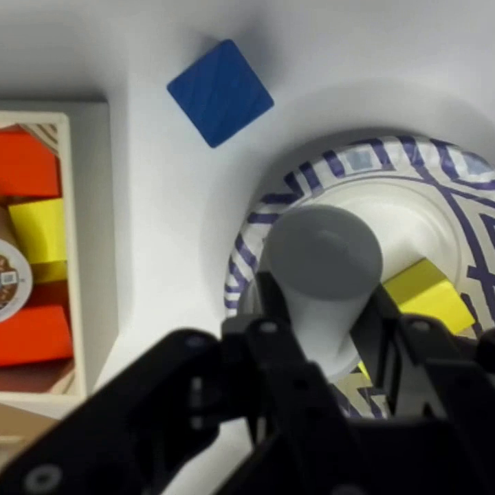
Operator: I'm wondering whether the blue block at x=218, y=91 is less wide than 1.4 centimetres. (Y/N)
Robot: N
Operator: How far is the blue block at x=218, y=91 from me, looking through this camera in centimeters? Round it.
Robot: 19
